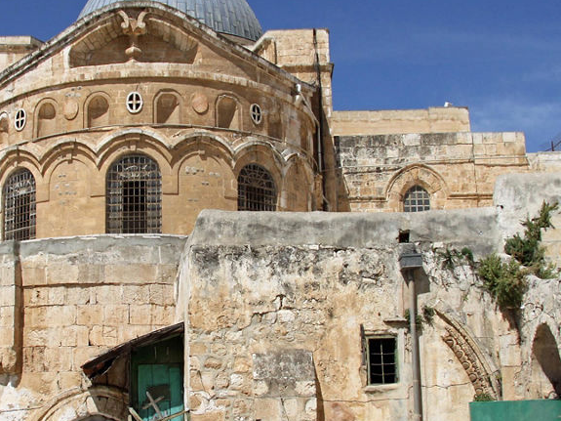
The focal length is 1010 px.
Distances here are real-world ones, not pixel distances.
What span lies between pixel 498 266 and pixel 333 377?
243 centimetres

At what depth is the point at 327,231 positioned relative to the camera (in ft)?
41.5

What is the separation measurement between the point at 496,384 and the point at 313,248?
2.72m

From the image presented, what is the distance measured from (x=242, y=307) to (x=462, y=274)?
278 centimetres

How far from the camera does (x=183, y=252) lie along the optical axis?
1454 centimetres

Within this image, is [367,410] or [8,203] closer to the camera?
[367,410]

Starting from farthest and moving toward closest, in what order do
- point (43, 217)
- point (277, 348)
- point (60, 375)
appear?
1. point (43, 217)
2. point (60, 375)
3. point (277, 348)

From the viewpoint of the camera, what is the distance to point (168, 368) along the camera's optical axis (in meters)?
14.7

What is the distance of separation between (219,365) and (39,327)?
13.4 feet

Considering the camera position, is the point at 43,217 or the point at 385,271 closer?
the point at 385,271

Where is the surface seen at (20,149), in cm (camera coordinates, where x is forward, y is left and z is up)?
(2005, 527, 123)

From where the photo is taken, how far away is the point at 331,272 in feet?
40.9

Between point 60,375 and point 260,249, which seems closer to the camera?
point 260,249

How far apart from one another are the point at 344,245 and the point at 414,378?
1809 millimetres

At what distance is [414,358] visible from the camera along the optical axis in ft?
40.2

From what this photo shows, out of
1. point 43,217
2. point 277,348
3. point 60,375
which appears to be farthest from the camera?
point 43,217

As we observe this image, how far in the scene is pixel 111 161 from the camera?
19.5 metres

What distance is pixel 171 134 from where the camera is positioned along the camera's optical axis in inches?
774

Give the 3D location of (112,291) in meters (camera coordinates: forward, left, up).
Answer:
(15.04, 2.53, -1.22)

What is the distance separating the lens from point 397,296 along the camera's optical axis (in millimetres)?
12535

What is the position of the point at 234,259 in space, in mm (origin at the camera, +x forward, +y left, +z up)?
(12318, 566, -598)

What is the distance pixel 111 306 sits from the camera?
49.2 ft

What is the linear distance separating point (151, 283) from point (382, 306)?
13.6 ft
